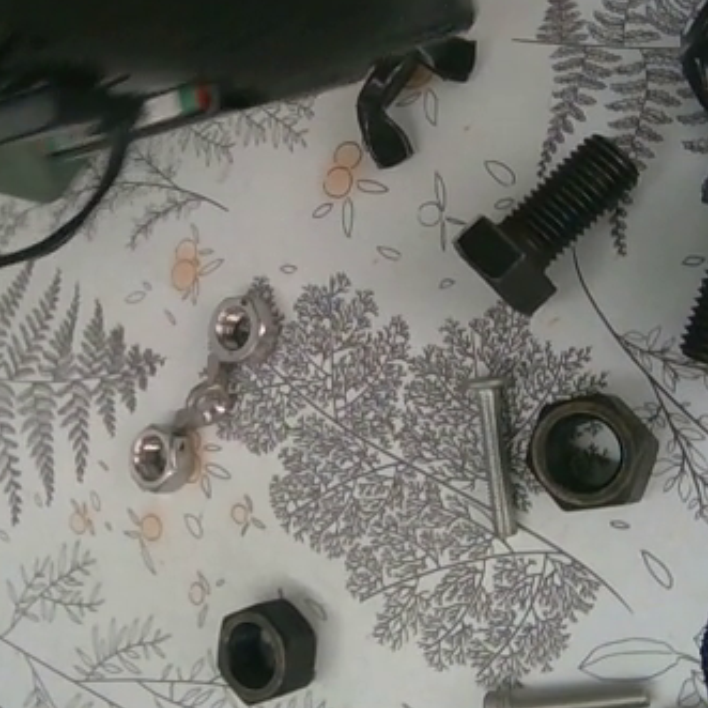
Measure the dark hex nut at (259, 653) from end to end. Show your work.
True size ≈ 2.7 cm
Edges: (218, 667), (314, 635)
Size in the image = √((314 - 218)² + (667 - 635)²) = 101 px
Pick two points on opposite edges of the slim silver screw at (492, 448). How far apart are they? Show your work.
True size ≈ 3.6 cm
Edges: (487, 379), (500, 537)
Size in the image = √((500 - 487)² + (537 - 379)²) = 159 px
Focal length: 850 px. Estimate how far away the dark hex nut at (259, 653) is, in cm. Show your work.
Depth = focal length × true size / size in the image = 850 × 2.7 / 101 = 22.7 cm
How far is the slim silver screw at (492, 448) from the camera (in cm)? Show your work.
Depth = focal length × true size / size in the image = 850 × 3.6 / 159 = 19.2 cm
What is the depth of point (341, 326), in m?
0.232
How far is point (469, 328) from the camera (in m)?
0.210
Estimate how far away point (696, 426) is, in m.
0.177
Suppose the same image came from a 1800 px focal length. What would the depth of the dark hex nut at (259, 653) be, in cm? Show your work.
Depth = focal length × true size / size in the image = 1800 × 2.7 / 101 = 48.1 cm
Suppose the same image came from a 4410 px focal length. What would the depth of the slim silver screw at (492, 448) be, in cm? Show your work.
Depth = focal length × true size / size in the image = 4410 × 3.6 / 159 = 99.8 cm
